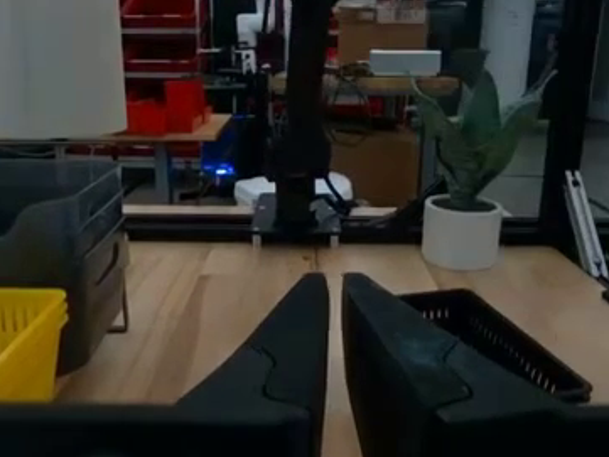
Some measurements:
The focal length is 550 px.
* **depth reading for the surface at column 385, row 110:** 2.657 m.
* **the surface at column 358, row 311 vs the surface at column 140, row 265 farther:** The surface at column 140, row 265.
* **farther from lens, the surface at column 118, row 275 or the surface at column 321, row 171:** The surface at column 321, row 171.
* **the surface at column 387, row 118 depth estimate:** 2.659 m.
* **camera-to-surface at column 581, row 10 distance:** 0.684 m.
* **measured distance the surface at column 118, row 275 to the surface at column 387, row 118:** 2.331 m.
